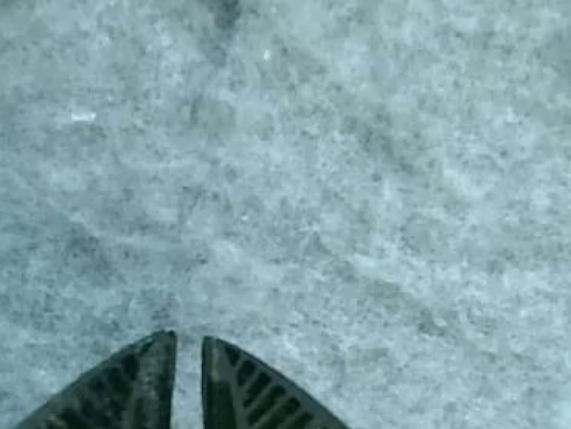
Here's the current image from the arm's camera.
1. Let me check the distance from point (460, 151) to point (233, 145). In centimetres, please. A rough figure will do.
around 5 centimetres
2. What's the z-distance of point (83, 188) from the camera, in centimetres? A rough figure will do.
around 13 centimetres
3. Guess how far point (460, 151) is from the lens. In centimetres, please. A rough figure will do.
around 14 centimetres
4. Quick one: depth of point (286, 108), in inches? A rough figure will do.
around 5 inches
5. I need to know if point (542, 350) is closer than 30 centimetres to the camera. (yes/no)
yes
